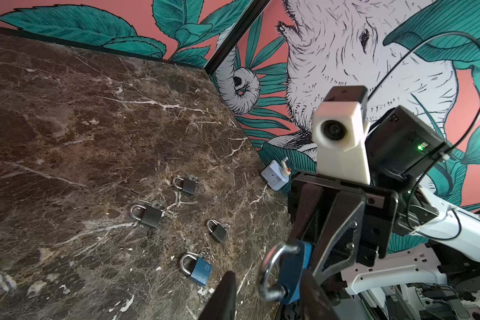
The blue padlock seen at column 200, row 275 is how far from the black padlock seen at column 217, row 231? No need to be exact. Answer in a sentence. The actual distance between the black padlock seen at column 217, row 231 and the blue padlock seen at column 200, row 275 is close to 9cm.
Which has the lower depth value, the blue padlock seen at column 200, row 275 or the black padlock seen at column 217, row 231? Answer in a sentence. Of the blue padlock seen at column 200, row 275 and the black padlock seen at column 217, row 231, nearest the camera position is the blue padlock.
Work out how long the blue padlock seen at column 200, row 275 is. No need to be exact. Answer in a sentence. The longest measurement of the blue padlock seen at column 200, row 275 is around 6cm.
